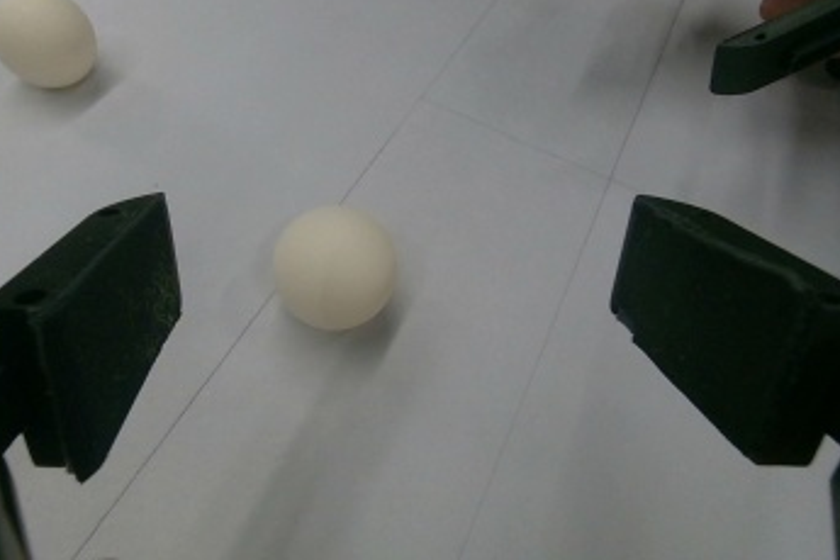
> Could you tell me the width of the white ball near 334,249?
3.7 centimeters or so.
